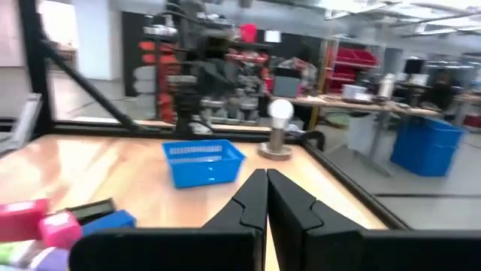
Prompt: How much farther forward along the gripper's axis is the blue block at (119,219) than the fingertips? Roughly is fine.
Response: 18cm

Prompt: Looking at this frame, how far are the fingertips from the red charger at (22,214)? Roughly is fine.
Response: 34cm

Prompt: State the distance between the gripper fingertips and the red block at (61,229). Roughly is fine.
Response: 30cm

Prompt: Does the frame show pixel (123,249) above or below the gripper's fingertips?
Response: Below

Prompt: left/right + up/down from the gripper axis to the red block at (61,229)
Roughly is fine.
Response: Left 22cm, down 15cm

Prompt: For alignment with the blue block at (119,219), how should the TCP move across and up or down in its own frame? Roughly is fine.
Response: Left 18cm, down 17cm

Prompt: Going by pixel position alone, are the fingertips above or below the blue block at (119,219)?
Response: Above

